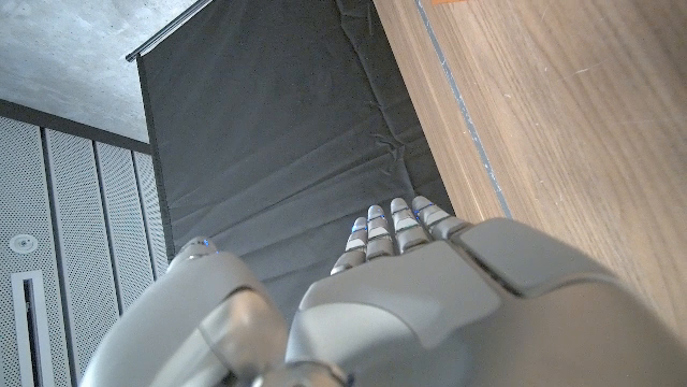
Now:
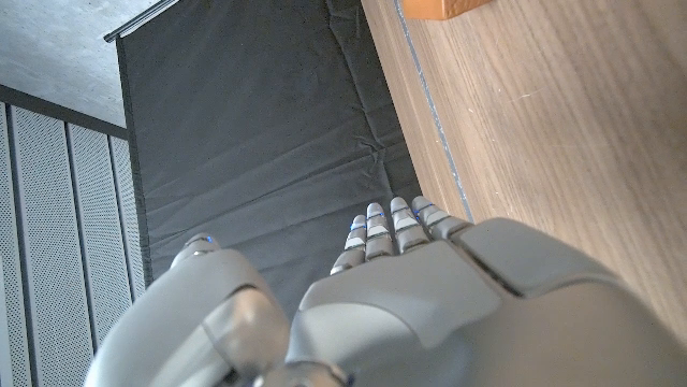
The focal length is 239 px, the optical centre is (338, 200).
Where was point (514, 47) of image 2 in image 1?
[567, 19]
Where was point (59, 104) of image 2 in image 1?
[87, 124]
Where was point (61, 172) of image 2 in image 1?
[91, 187]
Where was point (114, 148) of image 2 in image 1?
[137, 163]
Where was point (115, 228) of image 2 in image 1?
[141, 238]
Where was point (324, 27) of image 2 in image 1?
[336, 27]
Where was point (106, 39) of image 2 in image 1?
[128, 59]
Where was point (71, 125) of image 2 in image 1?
[98, 143]
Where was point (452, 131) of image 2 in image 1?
[483, 120]
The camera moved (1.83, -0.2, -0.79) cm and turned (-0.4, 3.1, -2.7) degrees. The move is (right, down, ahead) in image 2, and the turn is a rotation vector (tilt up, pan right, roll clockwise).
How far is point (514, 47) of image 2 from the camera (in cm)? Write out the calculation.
In image 1: (567, 19)
Lens distortion: small, but non-square pixels can throw off triangulation
Depth by eye ≈ 16.4 cm
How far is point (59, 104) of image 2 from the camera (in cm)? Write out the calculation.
In image 1: (87, 124)
Lens distortion: small, but non-square pixels can throw off triangulation
Depth by eye ≈ 115.7 cm
